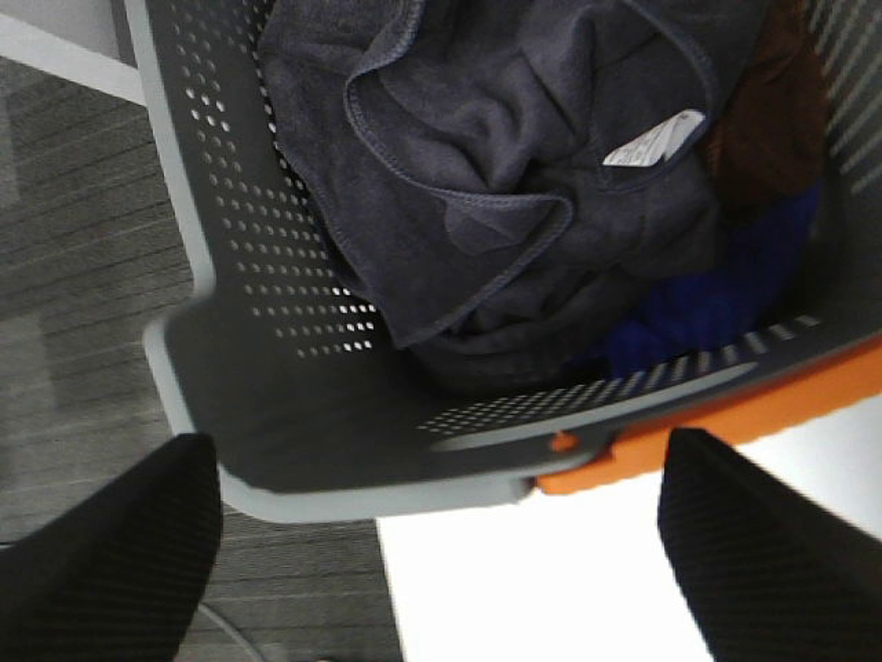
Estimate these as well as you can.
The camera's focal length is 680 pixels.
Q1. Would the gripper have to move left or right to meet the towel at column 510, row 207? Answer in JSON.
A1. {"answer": "right"}

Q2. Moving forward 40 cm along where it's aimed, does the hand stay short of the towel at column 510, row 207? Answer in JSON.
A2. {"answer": false}

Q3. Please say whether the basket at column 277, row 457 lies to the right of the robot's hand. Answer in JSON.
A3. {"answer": false}

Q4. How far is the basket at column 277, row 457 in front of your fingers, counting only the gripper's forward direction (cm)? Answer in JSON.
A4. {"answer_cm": 11.4}

